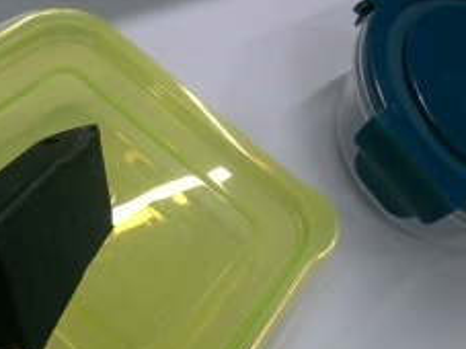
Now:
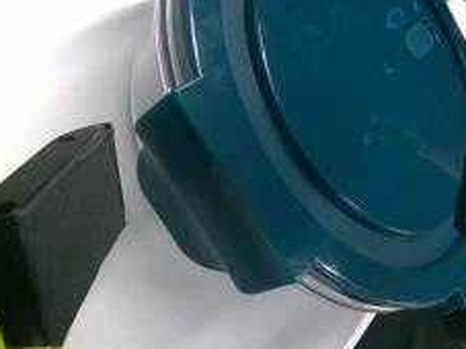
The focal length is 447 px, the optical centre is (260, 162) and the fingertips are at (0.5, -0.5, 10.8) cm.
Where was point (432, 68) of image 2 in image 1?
out of view
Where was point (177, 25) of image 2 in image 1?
[368, 83]
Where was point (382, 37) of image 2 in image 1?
out of view
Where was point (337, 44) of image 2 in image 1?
out of view
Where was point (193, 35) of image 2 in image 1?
[378, 87]
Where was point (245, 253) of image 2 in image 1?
[425, 201]
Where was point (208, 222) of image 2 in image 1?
[401, 185]
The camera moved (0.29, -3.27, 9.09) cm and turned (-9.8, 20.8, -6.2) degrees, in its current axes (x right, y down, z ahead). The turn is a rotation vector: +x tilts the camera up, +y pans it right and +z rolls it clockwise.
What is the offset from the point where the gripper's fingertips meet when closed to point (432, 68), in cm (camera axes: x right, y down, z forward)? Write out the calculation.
Match in image 1: out of view, so can't triangulate
Estimated depth ≈ 16.6 cm
Right of the camera = (x - centre x) * depth / focal length = (432 - 260) * 16.6 / 447 = 6.4 cm
Down from the camera = (y - centre y) * depth / focal length = (68 - 162) * 16.6 / 447 = -3.5 cm
Offset = (right, down, depth) - fingertips = (6.4, -3.5, 16.6) - (0.5, -0.5, 10.8) = (5.9, -3.0, 5.8) cm
Between the fingers? no
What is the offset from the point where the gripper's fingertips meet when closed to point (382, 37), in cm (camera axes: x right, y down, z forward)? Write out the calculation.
Match in image 1: out of view, so can't triangulate
Estimated depth ≈ 15.0 cm
Right of the camera = (x - centre x) * depth / focal length = (382 - 260) * 15.0 / 447 = 4.1 cm
Down from the camera = (y - centre y) * depth / focal length = (37 - 162) * 15.0 / 447 = -4.2 cm
Offset = (right, down, depth) - fingertips = (4.1, -4.2, 15.0) - (0.5, -0.5, 10.8) = (3.6, -3.7, 4.2) cm
Between the fingers? no
